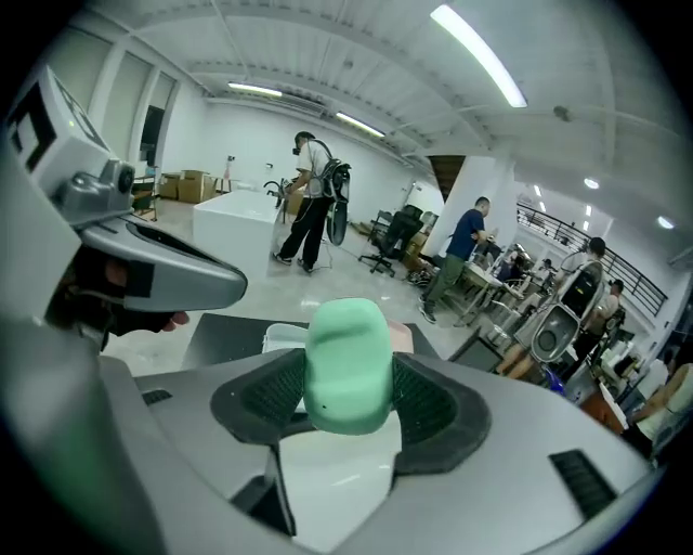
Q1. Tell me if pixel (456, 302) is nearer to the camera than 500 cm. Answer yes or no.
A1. Yes

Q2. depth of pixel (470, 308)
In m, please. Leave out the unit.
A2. 1.849

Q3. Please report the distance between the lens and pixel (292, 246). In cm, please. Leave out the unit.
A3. 174.1

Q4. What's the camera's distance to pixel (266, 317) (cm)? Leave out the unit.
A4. 114.5

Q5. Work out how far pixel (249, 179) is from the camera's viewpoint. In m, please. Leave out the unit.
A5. 3.844

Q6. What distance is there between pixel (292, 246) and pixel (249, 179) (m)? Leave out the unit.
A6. 3.823

